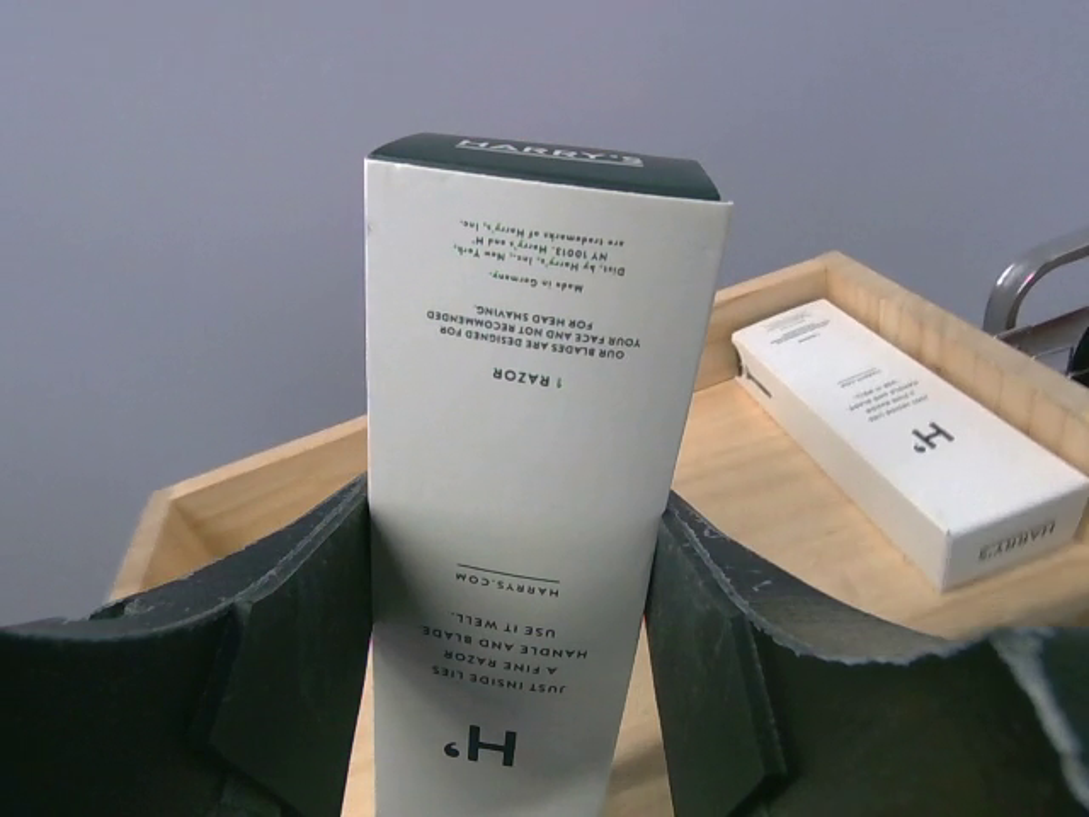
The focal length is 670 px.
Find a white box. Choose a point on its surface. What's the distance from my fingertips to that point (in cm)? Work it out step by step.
Where the fingertips would meet: pixel (515, 492), depth ~ 14.9 cm
White box: pixel (965, 494), depth ~ 24.3 cm
Forward = object depth - fingertip depth = 24.3 - 14.9 = 9.4 cm
Right of the fingertips ~ 16.2 cm
Down from the fingertips ~ 1.2 cm
Distance = sqrt(forward**2 + right**2 + down**2) = sqrt(9.4**2 + 16.2**2 + 1.2**2) = 18.8 cm
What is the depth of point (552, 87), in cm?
43.6
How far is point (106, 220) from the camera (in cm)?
41.5
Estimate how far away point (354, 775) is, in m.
0.248
